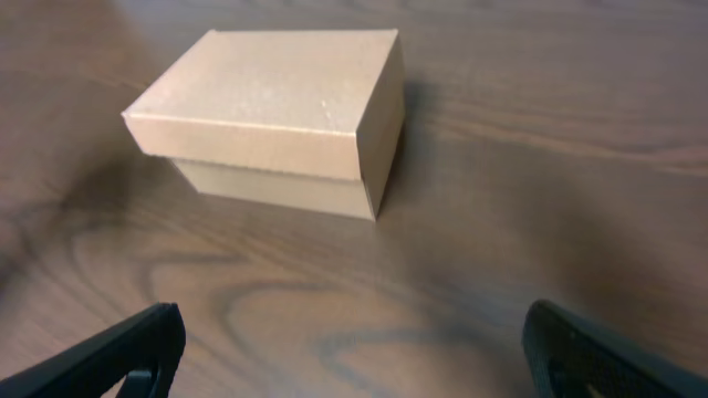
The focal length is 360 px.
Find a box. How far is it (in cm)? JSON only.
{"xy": [269, 114], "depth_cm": 24.8}
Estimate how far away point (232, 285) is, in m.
0.306
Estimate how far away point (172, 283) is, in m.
0.317
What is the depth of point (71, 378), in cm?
6.1
